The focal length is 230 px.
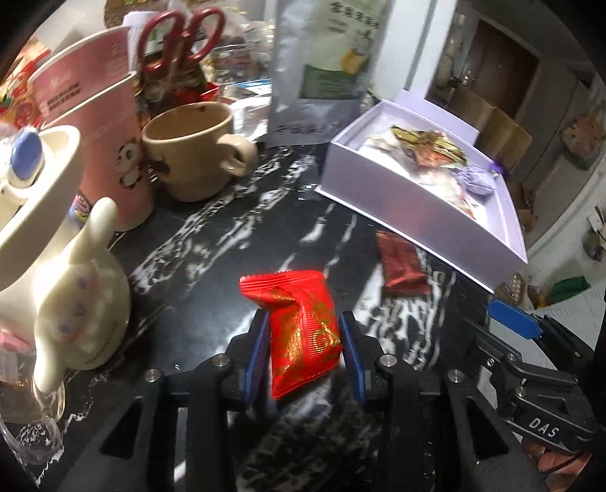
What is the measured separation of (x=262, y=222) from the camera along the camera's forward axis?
200 millimetres

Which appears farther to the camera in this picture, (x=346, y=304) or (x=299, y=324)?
(x=346, y=304)

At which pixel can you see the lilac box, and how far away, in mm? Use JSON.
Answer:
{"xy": [409, 223], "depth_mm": 196}

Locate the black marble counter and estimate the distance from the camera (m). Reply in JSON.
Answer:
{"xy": [212, 242], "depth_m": 0.182}

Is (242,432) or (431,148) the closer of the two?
(242,432)

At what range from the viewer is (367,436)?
115mm

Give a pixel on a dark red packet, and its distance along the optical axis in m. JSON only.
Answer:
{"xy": [401, 265], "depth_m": 0.177}

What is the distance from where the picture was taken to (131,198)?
15.5cm

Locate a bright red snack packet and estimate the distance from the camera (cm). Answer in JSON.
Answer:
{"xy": [303, 329], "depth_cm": 10.0}

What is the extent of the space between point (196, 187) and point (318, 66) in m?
0.183

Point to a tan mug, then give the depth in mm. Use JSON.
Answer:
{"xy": [197, 151], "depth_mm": 153}

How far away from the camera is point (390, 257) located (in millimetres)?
185

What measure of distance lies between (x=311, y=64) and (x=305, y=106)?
0.175 feet

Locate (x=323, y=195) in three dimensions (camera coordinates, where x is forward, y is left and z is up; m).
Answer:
(0.228, -0.022, 0.061)

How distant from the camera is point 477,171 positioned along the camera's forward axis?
0.253 metres

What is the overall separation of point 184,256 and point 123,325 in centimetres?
7.6

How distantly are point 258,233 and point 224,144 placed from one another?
0.261ft

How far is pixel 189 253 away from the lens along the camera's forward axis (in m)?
0.174

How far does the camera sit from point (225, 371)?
0.071 m

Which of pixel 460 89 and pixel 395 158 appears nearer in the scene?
pixel 395 158

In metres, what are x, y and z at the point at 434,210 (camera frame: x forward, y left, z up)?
(0.172, -0.112, 0.039)

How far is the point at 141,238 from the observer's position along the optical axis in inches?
6.83
